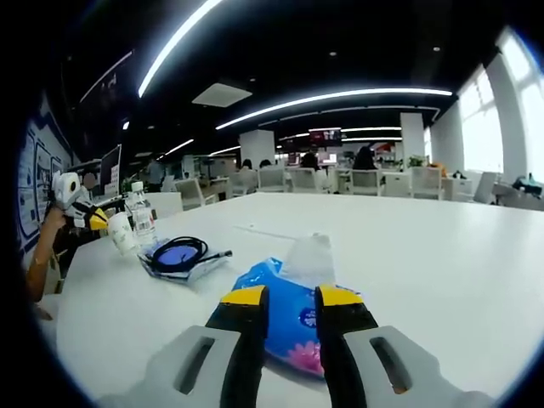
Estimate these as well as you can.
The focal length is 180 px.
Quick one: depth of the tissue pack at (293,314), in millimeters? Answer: Roughly 126 millimeters from the viewpoint.
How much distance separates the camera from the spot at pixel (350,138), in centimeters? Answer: Estimated at 494.1 centimeters.
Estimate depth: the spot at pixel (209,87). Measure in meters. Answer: It's about 2.766 meters away.
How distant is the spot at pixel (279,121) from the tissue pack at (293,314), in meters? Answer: Straight line: 5.583 meters.
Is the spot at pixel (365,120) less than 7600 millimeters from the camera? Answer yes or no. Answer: Yes.
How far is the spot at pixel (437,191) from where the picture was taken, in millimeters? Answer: Roughly 2065 millimeters from the viewpoint.
